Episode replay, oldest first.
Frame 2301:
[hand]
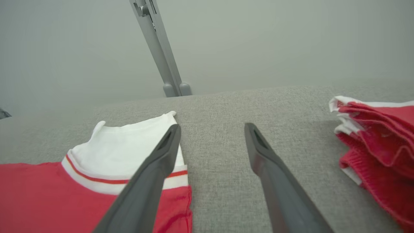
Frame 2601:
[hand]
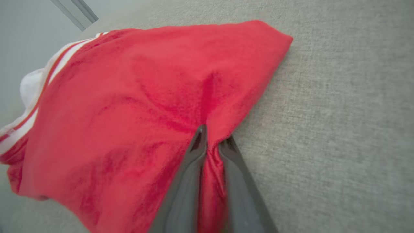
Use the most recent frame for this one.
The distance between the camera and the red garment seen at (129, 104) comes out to 10.4 cm.
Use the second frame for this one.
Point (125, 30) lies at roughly 14.3 cm from the camera.
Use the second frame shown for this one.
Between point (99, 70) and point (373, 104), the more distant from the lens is point (99, 70).
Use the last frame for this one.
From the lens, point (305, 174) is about 7.4 cm away.
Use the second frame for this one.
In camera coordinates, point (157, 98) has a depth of 10.3 cm.
